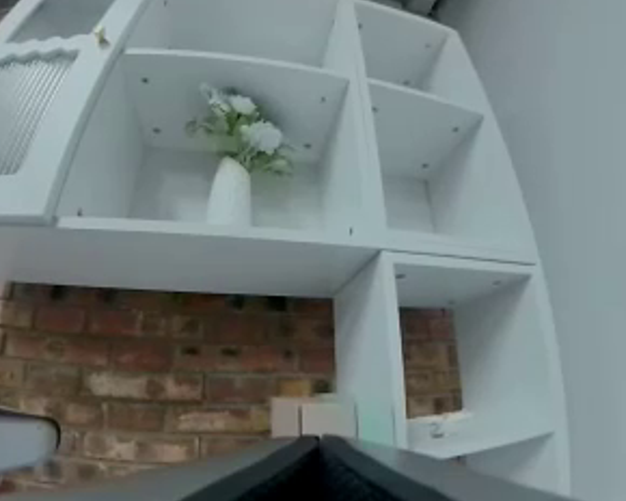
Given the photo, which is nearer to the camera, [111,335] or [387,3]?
[111,335]

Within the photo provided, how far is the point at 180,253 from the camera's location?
411 mm

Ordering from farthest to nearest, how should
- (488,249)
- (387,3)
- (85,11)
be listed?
1. (387,3)
2. (85,11)
3. (488,249)

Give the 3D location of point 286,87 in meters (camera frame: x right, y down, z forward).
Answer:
(-0.047, -0.286, 0.545)

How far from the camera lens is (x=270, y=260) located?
443 mm

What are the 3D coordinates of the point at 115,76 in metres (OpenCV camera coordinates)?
(-0.315, -0.284, 0.453)

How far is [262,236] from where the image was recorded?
1.248 ft

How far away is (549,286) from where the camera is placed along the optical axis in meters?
0.702

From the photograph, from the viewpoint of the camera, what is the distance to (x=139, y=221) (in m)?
0.353

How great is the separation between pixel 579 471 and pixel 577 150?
2.465 ft

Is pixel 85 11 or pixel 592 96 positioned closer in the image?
pixel 592 96

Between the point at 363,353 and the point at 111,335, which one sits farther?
the point at 111,335

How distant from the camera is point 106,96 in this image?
1.424 feet

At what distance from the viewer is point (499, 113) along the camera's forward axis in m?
0.928

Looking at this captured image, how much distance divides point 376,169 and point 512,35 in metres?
0.897

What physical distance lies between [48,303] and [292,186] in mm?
561

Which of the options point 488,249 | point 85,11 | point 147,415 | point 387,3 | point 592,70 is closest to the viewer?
point 488,249

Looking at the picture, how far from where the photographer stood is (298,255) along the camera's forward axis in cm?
43.2

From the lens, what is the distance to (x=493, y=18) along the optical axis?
958 millimetres

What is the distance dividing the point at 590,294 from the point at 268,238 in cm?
70.4

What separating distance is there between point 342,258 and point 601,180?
646 mm

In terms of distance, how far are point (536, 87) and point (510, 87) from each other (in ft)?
0.366

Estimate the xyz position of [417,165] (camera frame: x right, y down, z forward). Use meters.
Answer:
(0.245, -0.203, 0.742)
